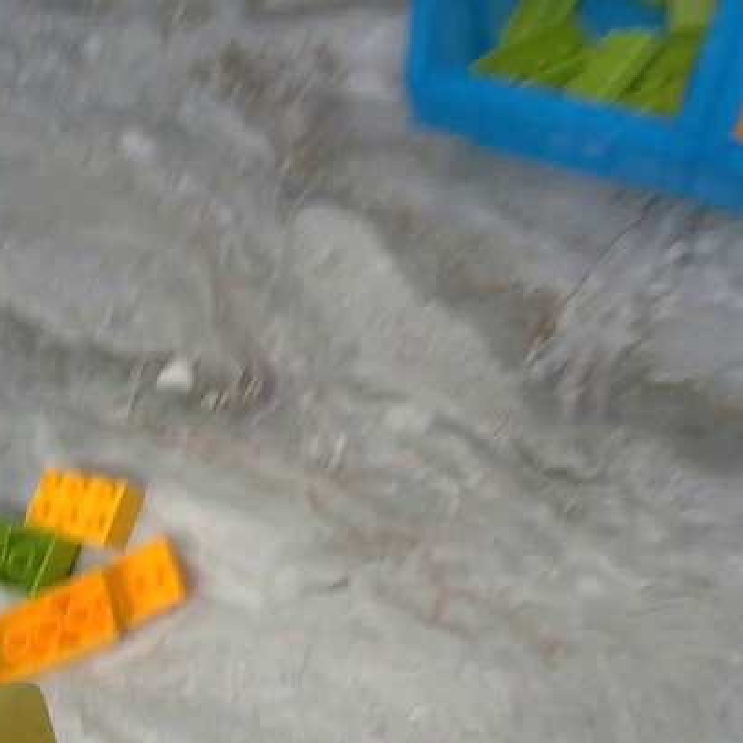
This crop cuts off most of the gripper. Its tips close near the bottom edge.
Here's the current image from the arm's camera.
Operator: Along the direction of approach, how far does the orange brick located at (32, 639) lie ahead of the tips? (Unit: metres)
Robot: 0.191 metres
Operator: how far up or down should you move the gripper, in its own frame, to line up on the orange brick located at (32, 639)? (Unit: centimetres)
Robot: Down 15.3 centimetres
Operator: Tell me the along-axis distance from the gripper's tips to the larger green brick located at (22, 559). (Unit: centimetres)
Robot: 22.2 centimetres
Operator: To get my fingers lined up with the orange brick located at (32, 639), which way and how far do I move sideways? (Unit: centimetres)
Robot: Left 16.9 centimetres
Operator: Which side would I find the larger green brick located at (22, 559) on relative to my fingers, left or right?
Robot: Left
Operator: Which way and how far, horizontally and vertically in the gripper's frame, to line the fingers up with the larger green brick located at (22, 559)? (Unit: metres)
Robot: Left 0.183 metres and down 0.130 metres
